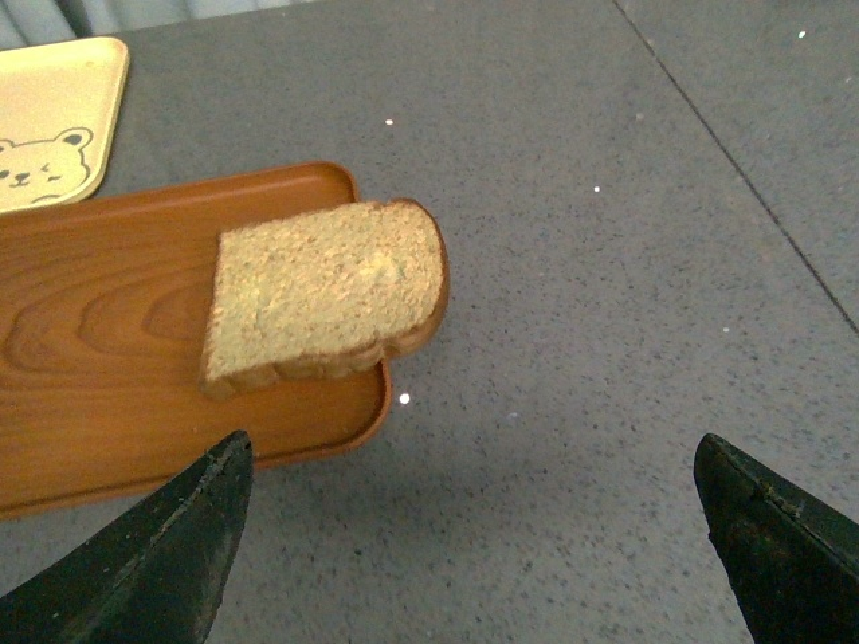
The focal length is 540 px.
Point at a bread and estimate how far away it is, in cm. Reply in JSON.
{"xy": [332, 291], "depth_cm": 30.4}
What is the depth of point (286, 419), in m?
0.294
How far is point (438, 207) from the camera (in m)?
0.379
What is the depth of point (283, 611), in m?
0.241
